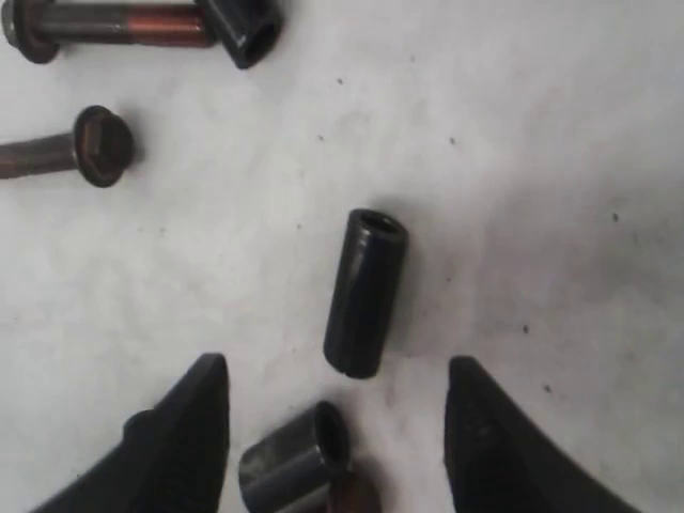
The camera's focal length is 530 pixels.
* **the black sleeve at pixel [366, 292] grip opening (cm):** 1.6
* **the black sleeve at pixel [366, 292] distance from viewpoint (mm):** 134
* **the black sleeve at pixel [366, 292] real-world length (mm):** 44
